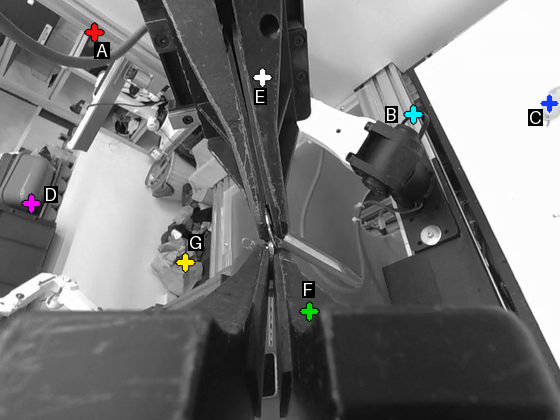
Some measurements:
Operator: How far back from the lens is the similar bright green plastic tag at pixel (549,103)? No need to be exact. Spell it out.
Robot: forty-four centimetres
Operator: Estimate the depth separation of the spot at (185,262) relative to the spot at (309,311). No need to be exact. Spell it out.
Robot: two hundred twenty-nine centimetres
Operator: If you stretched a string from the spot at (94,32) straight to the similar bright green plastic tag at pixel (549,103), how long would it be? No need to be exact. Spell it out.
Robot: sixty-nine centimetres
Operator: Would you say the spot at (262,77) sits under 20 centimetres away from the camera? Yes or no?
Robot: yes
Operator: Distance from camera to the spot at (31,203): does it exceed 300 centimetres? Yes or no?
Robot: no
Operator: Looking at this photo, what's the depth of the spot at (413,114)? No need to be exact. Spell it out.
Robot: fifty-eight centimetres
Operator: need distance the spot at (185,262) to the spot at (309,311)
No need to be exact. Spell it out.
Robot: two hundred forty-one centimetres
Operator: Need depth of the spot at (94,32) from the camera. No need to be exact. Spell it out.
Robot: fifty-seven centimetres
